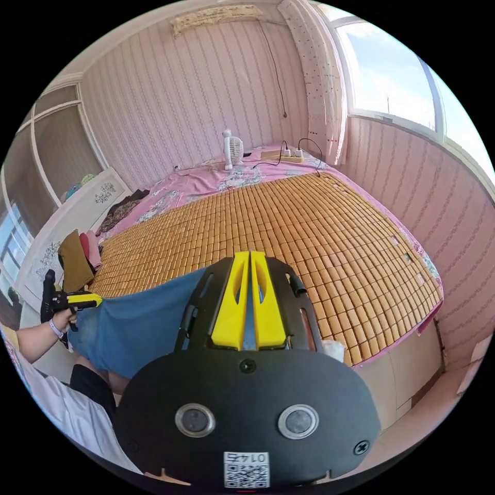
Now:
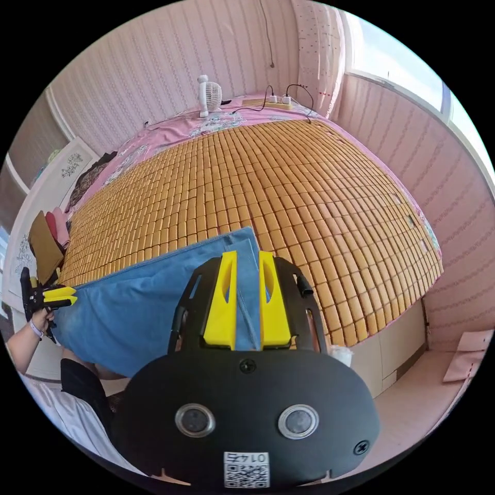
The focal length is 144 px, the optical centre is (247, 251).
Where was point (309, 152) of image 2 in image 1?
[317, 208]
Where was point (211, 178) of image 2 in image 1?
[237, 233]
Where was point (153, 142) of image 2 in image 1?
[185, 189]
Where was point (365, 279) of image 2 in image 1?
[359, 314]
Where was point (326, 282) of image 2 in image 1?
[326, 318]
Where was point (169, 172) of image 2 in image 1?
[202, 223]
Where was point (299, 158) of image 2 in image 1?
[309, 215]
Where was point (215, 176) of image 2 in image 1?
[241, 231]
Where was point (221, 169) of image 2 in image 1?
[246, 225]
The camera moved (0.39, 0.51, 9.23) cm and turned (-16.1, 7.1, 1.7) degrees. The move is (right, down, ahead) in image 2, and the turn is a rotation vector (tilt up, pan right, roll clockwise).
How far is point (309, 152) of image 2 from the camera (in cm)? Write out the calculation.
Match in image 1: (317, 208)
Lens distortion: too large to triangulate
Depth by eye: about 36.7 cm
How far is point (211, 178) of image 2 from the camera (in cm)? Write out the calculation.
Match in image 1: (237, 233)
Lens distortion: too large to triangulate
Depth by eye: about 35.8 cm
